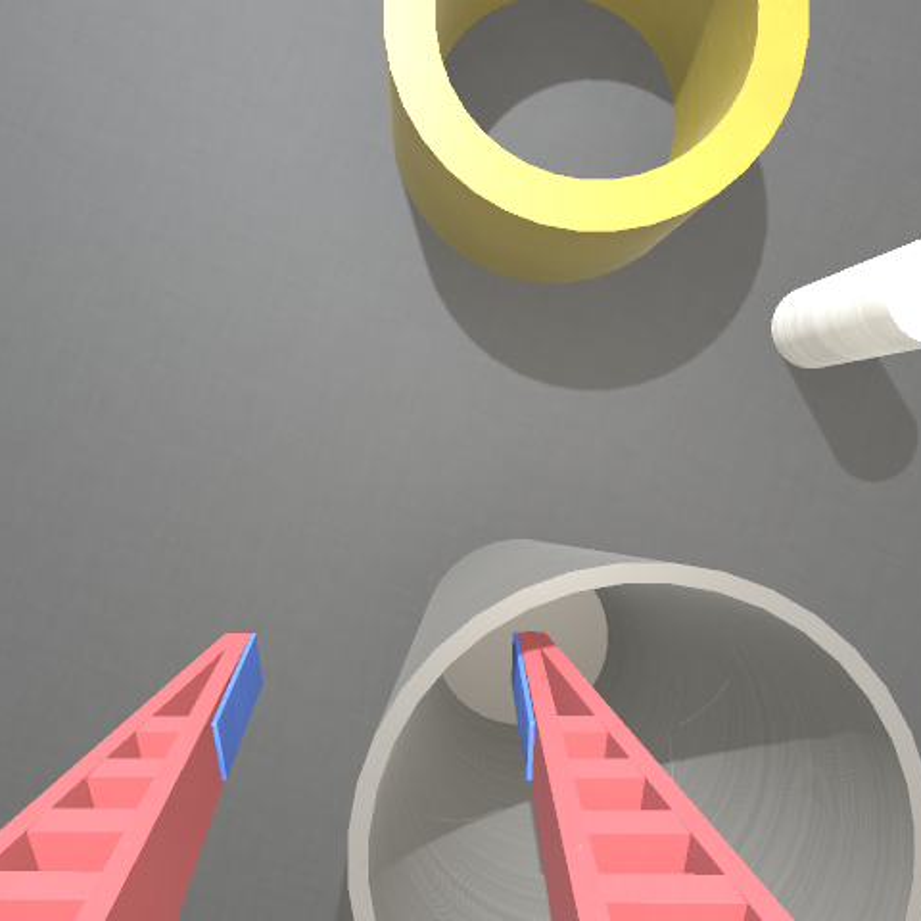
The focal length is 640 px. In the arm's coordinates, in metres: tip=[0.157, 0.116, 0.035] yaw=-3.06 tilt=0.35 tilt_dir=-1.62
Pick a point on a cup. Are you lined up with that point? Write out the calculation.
Cup: pixel (687, 693)
Spot straight below the gripper: (398, 560)
Offset right in the picture ≈ 0.070 m
Offset up in the picture ≈ -0.024 m
Picture right, in the arm's axes = (cos(yaw), sin(yaw)) = (cos(-3.06), sin(-3.06)) = (-0.997, -0.082)
Picture up, in the arm's axes = (-sin(yaw), cos(yaw)) = (0.082, -0.997)
Move = offset right × picture right + offset up × picture up = 0.070 × (-0.997, -0.082) + (-0.024) × (0.082, -0.997) = (-0.072, 0.018) m
Target = tip + move = (0.157, 0.116) + (-0.072, 0.018) = (0.085, 0.134) m
Distance to move = √((-0.072)² + 0.018²) = 0.074 m
Lined up (within 0.02 m)? 0.074 ≥ 0.02, so no
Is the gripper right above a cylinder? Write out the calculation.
Cylinder: pixel (885, 306)
Spot straight below the gripper: (398, 560)
Offset right in the picture ≈ 0.119 m
Offset up in the picture ≈ 0.068 m
Picture right, in the arm's axes = (cos(yaw), sin(yaw)) = (cos(-3.06), sin(-3.06)) = (-0.997, -0.082)
Picture up, in the arm's axes = (-sin(yaw), cos(yaw)) = (0.082, -0.997)
Move = offset right × picture right + offset up × picture up = 0.119 × (-0.997, -0.082) + 0.068 × (0.082, -0.997) = (-0.113, -0.078) m
Target = tip + move = (0.157, 0.116) + (-0.113, -0.078) = (0.044, 0.038) m
Distance to move = √((-0.113)² + (-0.078)²) = 0.137 m
Lined up (within 0.02 m)? 0.137 ≥ 0.02, so no
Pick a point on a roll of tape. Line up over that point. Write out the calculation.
Roll of tape: pixel (576, 215)
Spot straight below the gripper: (398, 560)
Offset right in the picture ≈ 0.044 m
Offset up in the picture ≈ 0.090 m
Picture right, in the arm's axes = (cos(yaw), sin(yaw)) = (cos(-3.06), sin(-3.06)) = (-0.997, -0.082)
Picture up, in the arm's axes = (-sin(yaw), cos(yaw)) = (0.082, -0.997)
Move = offset right × picture right + offset up × picture up = 0.044 × (-0.997, -0.082) + 0.090 × (0.082, -0.997) = (-0.036, -0.093) m
Target = tip + move = (0.157, 0.116) + (-0.036, -0.093) = (0.121, 0.023) m
Distance to move = √((-0.036)² + (-0.093)²) = 0.100 m
Already lined up (within 0.02 m)? 0.100 ≥ 0.02, so no
